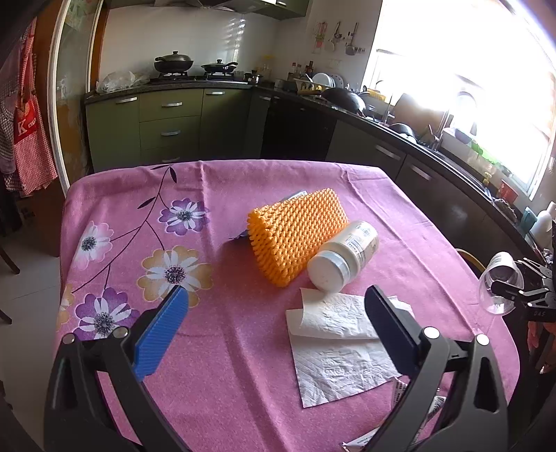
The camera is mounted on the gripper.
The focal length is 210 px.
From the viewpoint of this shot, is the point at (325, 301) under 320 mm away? yes
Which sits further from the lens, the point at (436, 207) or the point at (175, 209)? the point at (436, 207)
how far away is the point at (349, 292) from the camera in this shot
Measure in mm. 200 mm
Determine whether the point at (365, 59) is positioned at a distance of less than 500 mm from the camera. no
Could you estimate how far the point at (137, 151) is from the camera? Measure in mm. 1216 mm
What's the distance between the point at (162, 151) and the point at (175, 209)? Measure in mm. 1408 mm
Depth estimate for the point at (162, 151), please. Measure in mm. 1335 mm
